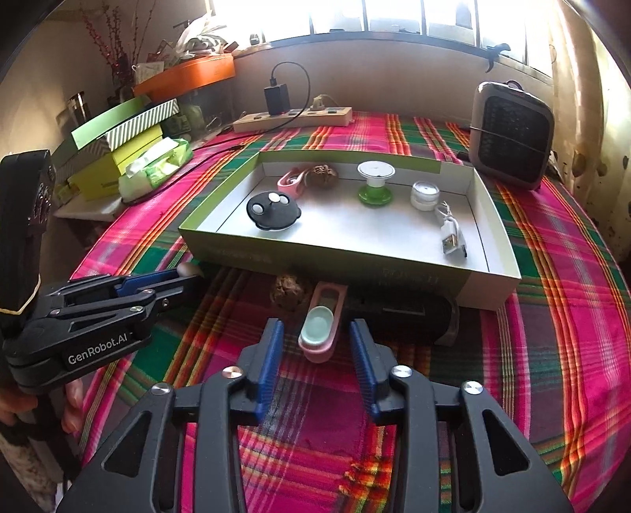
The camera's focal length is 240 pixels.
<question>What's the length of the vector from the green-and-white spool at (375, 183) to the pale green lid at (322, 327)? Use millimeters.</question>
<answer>Roughly 142 mm.</answer>
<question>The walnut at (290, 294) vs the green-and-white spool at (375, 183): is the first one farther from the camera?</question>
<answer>No.</answer>
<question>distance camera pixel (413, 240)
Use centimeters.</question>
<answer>Roughly 18.1 cm.</answer>
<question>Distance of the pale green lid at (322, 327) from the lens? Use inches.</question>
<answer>Roughly 4.7 in.</answer>
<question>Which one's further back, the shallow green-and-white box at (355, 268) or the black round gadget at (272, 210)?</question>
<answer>The black round gadget.</answer>
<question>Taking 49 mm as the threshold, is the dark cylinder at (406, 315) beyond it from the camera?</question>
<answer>Yes.</answer>
